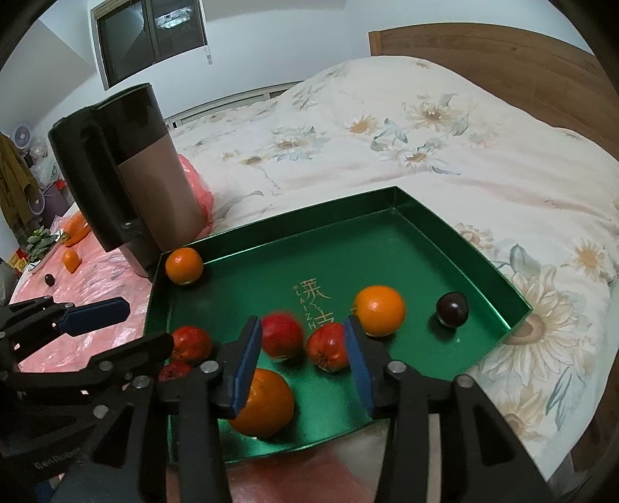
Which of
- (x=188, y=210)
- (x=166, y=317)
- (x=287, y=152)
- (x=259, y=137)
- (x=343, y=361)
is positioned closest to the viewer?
(x=343, y=361)

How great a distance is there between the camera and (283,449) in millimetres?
115

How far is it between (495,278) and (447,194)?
175 millimetres

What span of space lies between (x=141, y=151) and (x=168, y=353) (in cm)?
21.1

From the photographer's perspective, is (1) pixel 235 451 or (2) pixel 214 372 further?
(1) pixel 235 451

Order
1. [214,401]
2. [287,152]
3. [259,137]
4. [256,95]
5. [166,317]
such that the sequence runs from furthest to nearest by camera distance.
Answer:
[256,95], [259,137], [287,152], [166,317], [214,401]

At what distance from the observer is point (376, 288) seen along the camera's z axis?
0.160 meters

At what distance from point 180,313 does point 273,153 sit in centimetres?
38.4

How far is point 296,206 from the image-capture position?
311mm

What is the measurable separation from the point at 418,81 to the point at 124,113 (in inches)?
28.56

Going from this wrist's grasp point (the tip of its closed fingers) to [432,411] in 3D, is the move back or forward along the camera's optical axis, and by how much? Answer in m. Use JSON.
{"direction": "back", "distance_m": 0.067}

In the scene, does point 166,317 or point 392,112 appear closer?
point 166,317

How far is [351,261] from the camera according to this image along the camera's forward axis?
23.1 centimetres

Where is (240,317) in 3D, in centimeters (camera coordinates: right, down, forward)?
(-5.4, 5.0, 19.8)

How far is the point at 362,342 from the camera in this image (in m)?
0.094

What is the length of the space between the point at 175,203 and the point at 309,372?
24.6cm

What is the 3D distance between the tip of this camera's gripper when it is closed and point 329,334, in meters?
0.021

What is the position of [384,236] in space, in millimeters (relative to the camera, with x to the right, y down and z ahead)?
(91, -25, 252)

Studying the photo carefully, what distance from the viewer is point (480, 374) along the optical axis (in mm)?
122

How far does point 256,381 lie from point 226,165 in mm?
471

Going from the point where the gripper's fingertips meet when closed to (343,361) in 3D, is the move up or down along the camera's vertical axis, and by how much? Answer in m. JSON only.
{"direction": "down", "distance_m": 0.026}

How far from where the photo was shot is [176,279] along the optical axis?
0.218 m

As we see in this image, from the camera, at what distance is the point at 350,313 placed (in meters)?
0.187

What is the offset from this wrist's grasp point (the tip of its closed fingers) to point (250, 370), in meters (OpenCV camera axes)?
(-0.021, 0.007, -0.044)

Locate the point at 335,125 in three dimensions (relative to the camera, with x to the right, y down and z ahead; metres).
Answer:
(0.086, -0.352, 0.550)

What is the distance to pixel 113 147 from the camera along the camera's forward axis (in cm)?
16.4

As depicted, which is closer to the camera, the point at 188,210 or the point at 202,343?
the point at 202,343
